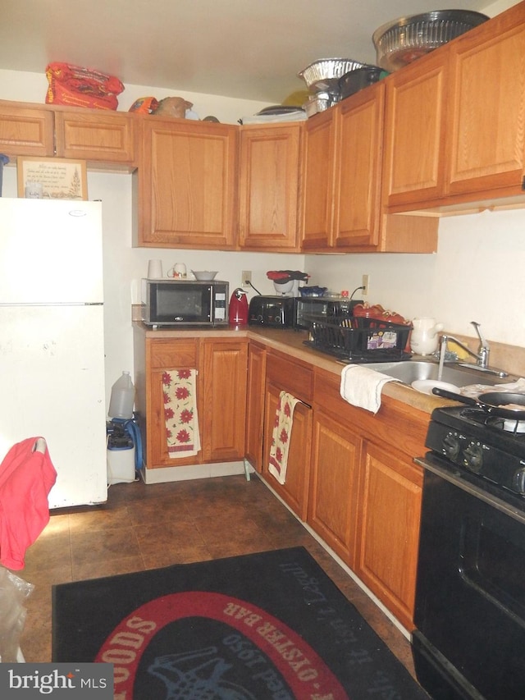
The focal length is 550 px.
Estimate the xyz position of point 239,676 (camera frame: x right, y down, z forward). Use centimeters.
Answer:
(-7, 103, 175)

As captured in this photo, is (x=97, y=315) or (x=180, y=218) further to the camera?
(x=180, y=218)

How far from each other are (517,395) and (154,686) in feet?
4.65

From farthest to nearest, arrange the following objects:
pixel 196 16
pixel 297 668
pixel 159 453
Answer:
pixel 159 453
pixel 196 16
pixel 297 668

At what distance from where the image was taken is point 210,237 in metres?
3.39

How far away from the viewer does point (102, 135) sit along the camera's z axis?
3107 mm

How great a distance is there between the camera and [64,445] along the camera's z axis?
2.82m

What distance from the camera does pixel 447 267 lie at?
2510 millimetres

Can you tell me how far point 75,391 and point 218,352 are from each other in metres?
0.84

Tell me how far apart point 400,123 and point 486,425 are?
1.39 m

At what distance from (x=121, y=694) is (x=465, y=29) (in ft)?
8.33

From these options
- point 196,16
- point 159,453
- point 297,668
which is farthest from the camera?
point 159,453

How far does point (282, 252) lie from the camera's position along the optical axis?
11.2ft

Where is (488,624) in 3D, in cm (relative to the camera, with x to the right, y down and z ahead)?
(57, 69, 140)

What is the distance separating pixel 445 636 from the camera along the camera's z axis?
1572mm

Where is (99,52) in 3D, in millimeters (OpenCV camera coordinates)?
(-865, -1582, 2941)

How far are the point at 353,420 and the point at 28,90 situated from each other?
2.74 metres

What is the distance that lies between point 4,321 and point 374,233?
1781 millimetres

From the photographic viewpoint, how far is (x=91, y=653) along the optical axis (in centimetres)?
183

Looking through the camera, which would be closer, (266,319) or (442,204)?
(442,204)

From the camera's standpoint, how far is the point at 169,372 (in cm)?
316

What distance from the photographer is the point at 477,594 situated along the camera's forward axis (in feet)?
4.73

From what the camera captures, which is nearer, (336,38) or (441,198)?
(441,198)
